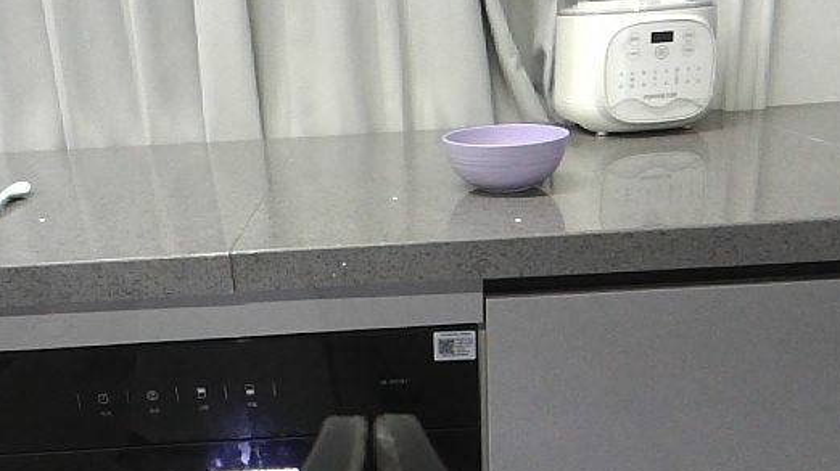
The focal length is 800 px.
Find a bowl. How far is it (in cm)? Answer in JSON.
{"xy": [499, 156], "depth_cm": 81.5}
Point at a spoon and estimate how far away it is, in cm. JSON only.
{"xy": [21, 188], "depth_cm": 99.3}
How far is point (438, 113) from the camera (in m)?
1.33
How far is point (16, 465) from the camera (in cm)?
81.2
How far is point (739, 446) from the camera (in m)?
0.79
